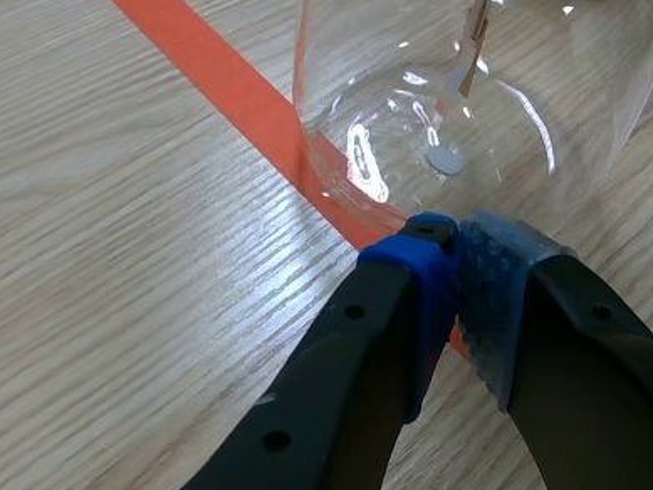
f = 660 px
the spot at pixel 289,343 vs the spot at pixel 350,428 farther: The spot at pixel 289,343.
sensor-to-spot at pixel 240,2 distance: 238 millimeters.
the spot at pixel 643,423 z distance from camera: 72 millimeters.
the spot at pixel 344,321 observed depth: 91 millimeters.
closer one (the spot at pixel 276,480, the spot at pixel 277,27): The spot at pixel 276,480.
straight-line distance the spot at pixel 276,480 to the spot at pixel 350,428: 13 millimeters.
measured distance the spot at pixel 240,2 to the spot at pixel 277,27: 18 millimeters.
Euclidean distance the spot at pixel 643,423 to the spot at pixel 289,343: 114 millimeters.
